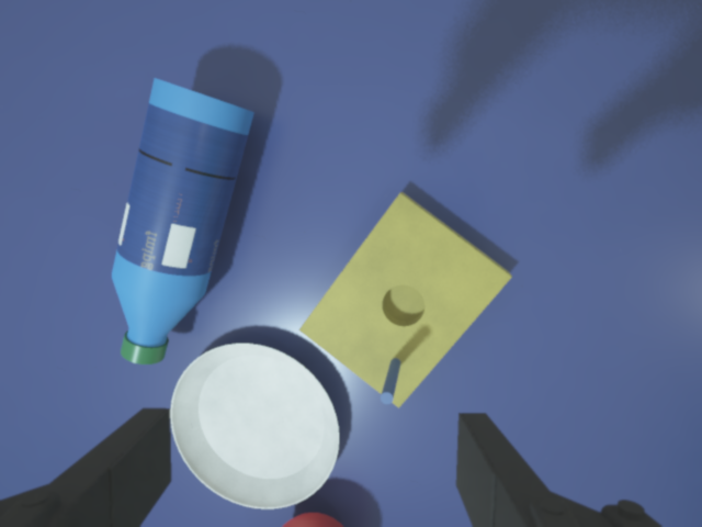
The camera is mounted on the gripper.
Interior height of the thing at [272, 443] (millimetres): 16
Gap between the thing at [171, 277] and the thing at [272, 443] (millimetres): 18
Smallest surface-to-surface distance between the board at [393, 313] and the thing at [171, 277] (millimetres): 71
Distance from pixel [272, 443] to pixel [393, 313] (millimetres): 143
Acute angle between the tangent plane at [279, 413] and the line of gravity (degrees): 90
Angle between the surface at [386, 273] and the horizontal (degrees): 0
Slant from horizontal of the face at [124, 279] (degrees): 16
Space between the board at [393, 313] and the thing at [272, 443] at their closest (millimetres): 18
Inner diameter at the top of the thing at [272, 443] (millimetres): 130
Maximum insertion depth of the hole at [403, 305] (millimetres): 13
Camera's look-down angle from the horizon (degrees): 75
